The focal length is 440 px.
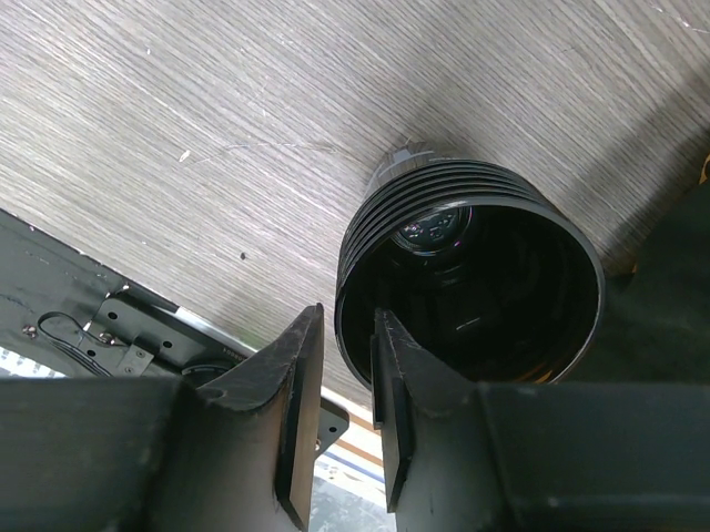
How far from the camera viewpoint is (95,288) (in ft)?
0.947

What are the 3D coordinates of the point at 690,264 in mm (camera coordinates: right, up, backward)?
(156, 1, -201)

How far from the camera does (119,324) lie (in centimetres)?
29.7

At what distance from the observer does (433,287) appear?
214 millimetres

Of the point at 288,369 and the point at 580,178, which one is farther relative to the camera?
the point at 580,178

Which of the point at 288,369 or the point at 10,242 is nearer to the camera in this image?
the point at 288,369

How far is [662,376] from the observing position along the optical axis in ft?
0.635

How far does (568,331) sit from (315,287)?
0.167 meters

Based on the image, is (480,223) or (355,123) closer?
(480,223)

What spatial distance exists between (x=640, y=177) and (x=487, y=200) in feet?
0.614

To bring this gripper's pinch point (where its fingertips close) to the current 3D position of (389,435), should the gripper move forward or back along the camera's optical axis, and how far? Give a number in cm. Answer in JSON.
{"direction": "back", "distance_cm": 6.3}

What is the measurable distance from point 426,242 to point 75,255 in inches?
8.77

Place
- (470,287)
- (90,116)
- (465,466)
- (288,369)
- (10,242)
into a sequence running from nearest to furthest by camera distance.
1. (465,466)
2. (288,369)
3. (470,287)
4. (90,116)
5. (10,242)

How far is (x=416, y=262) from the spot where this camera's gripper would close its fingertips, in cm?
8.3

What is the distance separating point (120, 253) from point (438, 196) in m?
0.229

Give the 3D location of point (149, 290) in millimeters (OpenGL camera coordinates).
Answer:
(-139, -17, -290)

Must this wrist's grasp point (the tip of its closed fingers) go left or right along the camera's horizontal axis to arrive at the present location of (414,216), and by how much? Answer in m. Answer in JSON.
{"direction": "right", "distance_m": 0.019}

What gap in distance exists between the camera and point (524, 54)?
0.222 meters

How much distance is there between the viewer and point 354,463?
0.373m

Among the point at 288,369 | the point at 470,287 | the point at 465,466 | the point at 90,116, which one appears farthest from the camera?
the point at 90,116

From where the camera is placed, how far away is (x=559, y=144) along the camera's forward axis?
0.244m

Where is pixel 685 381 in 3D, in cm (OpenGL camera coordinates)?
(14.0, -5.0, -18.3)

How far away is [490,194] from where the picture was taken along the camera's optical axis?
12.5 centimetres

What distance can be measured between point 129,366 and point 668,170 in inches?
14.82

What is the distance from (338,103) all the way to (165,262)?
0.489 ft

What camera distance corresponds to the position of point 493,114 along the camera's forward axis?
23.6 cm

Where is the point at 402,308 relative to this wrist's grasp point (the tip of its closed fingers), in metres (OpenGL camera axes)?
(0.024, -0.002, -0.051)
